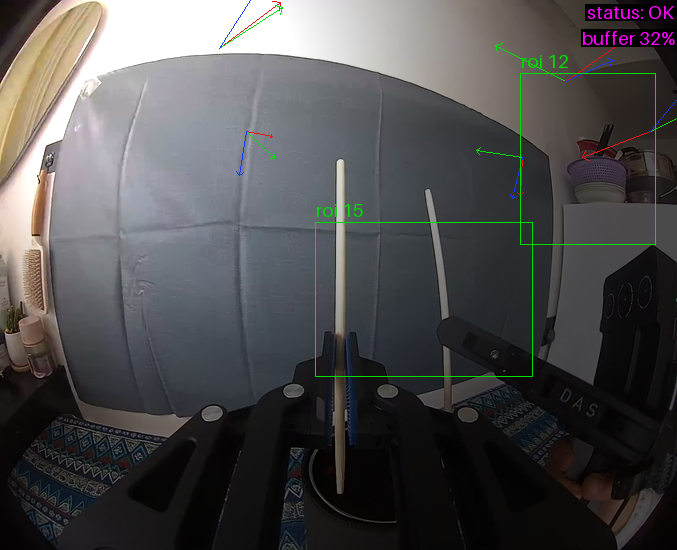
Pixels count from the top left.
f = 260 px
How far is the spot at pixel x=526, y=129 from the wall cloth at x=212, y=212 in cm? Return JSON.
{"answer_cm": 78.1}
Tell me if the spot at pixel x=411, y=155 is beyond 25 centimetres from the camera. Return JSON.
{"answer": true}
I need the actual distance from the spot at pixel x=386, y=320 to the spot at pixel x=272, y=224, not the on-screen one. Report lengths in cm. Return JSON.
{"answer_cm": 23.2}
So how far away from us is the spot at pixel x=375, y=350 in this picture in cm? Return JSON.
{"answer_cm": 41.6}
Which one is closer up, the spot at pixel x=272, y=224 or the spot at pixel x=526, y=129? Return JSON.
{"answer": "spot at pixel x=272, y=224"}
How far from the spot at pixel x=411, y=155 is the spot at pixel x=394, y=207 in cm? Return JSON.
{"answer_cm": 10.2}
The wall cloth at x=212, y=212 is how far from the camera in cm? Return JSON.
{"answer_cm": 31.9}
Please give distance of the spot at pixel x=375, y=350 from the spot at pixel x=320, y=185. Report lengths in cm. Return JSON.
{"answer_cm": 27.3}
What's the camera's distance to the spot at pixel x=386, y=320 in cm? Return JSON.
{"answer_cm": 41.5}
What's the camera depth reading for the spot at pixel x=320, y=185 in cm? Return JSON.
{"answer_cm": 35.9}
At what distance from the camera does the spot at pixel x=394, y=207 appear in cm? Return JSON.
{"answer_cm": 39.7}
